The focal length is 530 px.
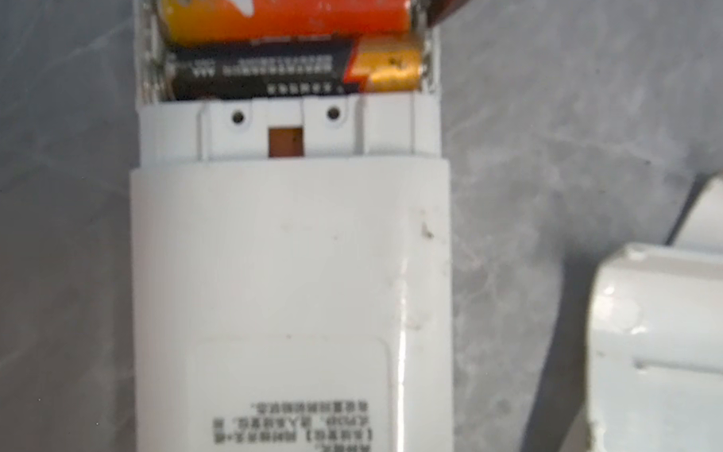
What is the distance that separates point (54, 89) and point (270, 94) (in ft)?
0.17

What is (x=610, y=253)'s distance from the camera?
10.1 cm

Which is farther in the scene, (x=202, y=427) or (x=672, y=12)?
(x=672, y=12)

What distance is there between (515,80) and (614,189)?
25mm

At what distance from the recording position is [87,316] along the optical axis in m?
0.10

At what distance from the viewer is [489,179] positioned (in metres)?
0.10

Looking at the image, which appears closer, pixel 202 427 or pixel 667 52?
pixel 202 427

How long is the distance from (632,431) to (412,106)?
6.2 cm

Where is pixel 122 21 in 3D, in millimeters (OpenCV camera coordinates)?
(-49, -38, 109)

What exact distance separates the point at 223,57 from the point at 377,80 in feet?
0.09

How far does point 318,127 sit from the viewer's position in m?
0.09

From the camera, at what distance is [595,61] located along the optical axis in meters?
0.10

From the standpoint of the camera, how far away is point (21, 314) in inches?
4.11

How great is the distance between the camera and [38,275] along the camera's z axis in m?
0.10

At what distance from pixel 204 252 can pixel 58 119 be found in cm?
5.2

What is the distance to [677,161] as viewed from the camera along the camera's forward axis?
0.10 metres

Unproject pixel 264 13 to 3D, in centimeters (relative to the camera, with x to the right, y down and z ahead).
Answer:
(-1.7, -3.2, 9.2)

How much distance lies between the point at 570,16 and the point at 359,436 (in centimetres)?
7.8

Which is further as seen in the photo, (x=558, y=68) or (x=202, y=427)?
(x=558, y=68)

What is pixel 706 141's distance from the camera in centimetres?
10.2

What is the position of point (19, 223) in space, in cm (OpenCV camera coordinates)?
(-7.3, -0.1, 10.6)
